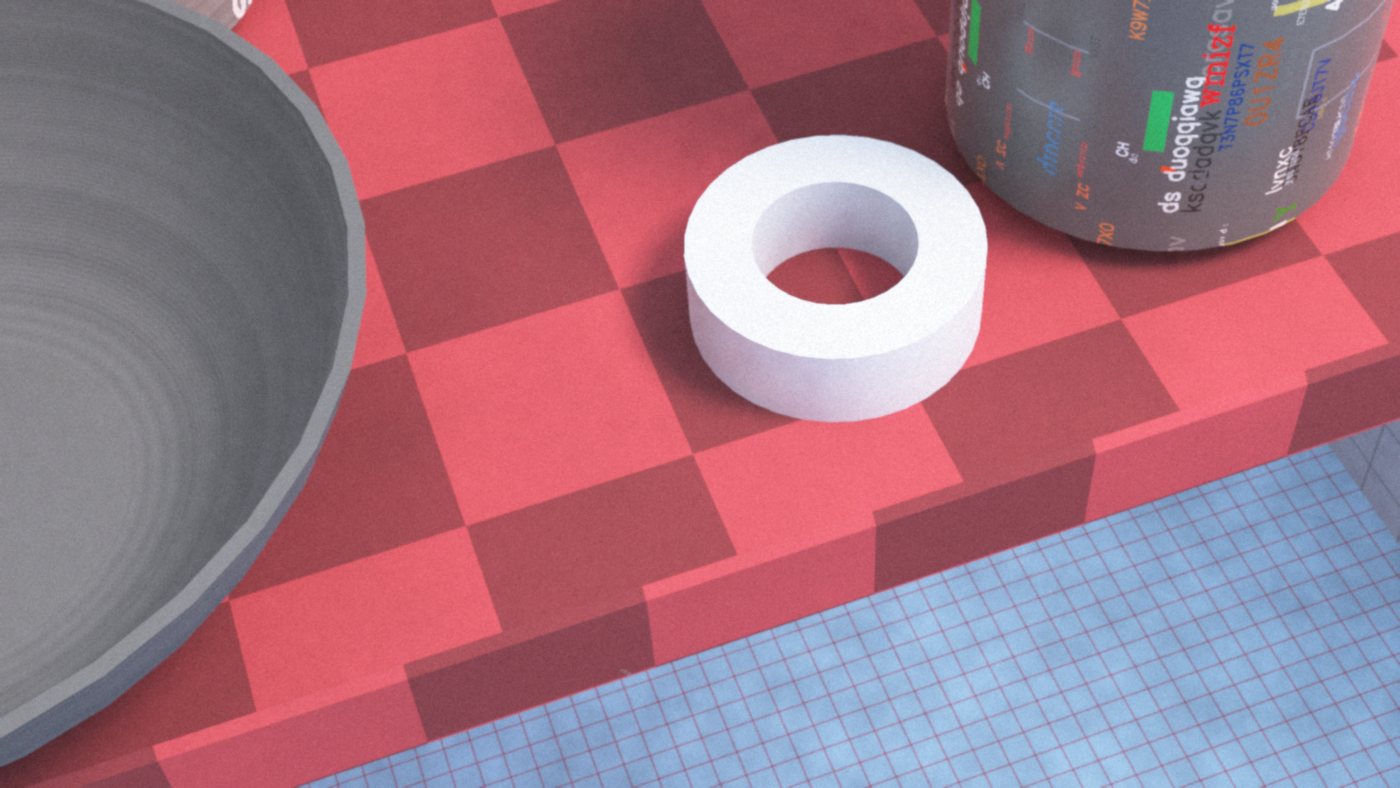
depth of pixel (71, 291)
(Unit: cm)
40.2 cm.
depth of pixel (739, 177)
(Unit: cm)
39.6 cm.
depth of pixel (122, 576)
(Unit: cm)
36.1 cm.
